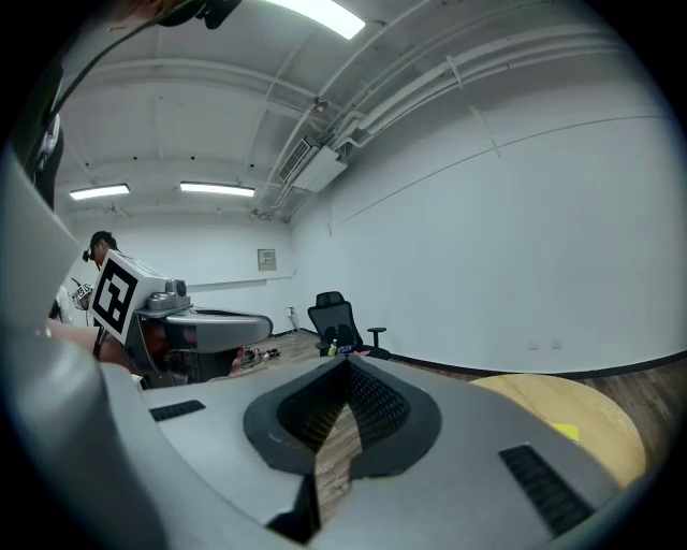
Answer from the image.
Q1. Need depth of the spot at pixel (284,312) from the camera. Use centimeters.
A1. 391

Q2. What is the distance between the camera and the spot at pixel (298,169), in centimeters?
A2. 209

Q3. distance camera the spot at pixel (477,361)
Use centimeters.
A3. 125

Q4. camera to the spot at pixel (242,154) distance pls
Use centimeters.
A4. 200

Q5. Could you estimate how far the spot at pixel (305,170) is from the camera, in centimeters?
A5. 208

